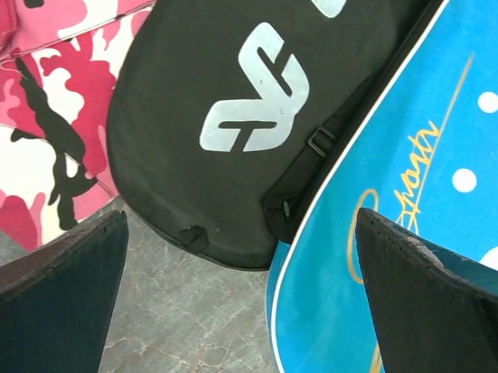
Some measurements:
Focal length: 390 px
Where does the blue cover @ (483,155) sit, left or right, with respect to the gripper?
Looks like right.
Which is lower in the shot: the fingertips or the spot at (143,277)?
The spot at (143,277) is lower in the shot.
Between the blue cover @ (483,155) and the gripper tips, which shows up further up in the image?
In the image, the blue cover @ (483,155) appears further up.
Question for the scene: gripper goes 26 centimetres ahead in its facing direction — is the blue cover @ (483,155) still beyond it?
no
